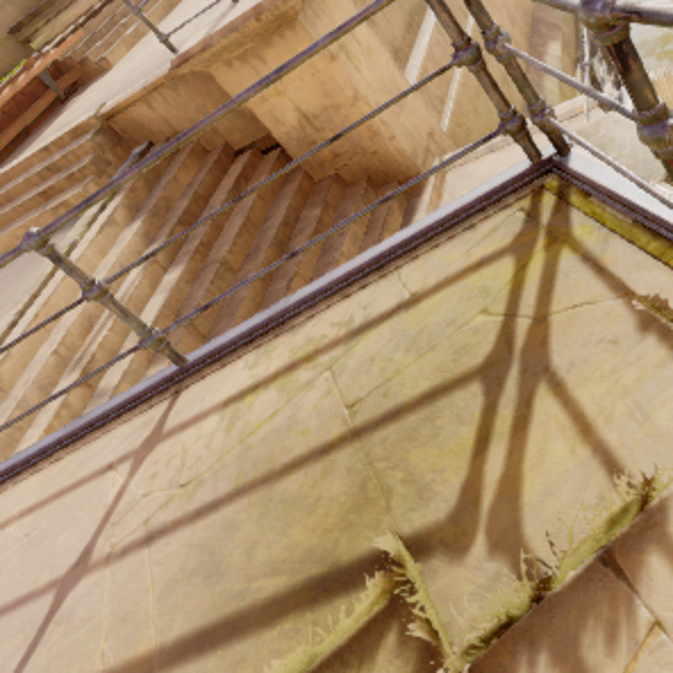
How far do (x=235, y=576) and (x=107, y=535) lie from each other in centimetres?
93

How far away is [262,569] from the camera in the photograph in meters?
2.60

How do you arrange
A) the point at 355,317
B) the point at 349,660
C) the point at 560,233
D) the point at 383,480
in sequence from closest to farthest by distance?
the point at 349,660, the point at 383,480, the point at 560,233, the point at 355,317

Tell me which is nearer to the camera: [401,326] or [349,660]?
[349,660]

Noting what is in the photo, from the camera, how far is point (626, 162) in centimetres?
266

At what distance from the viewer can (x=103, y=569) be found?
3.23 metres

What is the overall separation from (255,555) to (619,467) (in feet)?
4.30

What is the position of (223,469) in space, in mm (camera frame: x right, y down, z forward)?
(-427, 508, 3127)

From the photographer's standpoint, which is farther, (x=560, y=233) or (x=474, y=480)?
(x=560, y=233)

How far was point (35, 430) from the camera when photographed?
597cm

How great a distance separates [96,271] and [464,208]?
4.89 metres

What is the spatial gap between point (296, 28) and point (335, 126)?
3.50ft

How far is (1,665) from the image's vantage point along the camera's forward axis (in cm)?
326

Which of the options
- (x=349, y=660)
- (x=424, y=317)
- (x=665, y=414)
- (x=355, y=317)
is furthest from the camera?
(x=355, y=317)

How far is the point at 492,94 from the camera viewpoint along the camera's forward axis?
2.77 metres

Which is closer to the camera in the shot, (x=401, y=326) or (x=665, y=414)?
(x=665, y=414)

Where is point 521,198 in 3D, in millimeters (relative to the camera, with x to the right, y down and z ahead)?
(798, -591, 2973)

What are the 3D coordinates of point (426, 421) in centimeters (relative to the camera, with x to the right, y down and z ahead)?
(32, 27, 252)

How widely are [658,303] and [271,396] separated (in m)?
1.70

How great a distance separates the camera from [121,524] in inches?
132

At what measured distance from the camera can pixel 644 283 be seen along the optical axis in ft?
7.37

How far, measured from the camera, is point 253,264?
22.4ft

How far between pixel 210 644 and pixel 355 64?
5654 millimetres
